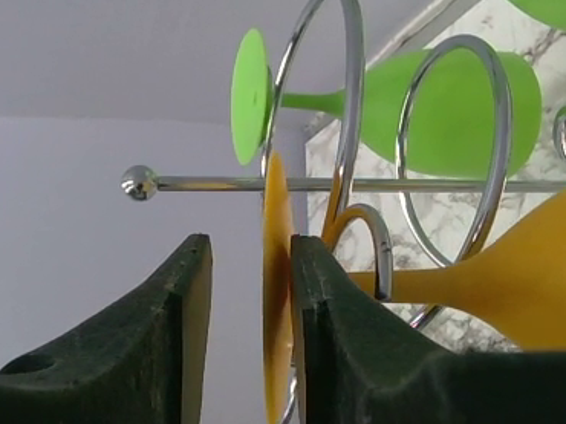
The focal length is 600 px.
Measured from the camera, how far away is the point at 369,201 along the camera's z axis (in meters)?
0.738

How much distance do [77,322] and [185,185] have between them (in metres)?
0.711

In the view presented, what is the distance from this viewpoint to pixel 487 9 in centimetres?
51.7

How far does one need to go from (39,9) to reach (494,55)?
0.527m

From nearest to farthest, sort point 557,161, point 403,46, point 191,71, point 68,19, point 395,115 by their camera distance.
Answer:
1. point 395,115
2. point 557,161
3. point 68,19
4. point 403,46
5. point 191,71

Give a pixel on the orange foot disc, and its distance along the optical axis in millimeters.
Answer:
[277,291], 157 millimeters

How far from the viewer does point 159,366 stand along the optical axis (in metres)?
0.082

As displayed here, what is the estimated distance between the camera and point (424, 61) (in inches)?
10.60

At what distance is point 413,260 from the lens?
24.98 inches

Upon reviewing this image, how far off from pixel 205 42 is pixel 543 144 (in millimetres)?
401

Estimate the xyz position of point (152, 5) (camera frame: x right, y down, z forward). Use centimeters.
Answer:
(-13.4, -21.1, 60.2)

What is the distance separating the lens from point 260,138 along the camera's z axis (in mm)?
310

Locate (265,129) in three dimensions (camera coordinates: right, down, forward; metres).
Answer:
(-0.009, -0.042, 0.307)

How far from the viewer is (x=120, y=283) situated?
0.895 m

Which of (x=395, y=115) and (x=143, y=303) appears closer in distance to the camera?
(x=143, y=303)

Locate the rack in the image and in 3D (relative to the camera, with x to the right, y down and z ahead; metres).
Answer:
(337, 184), at (0.015, -0.008, 0.169)

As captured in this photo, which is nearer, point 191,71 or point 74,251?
point 191,71

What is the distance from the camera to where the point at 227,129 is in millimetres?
984
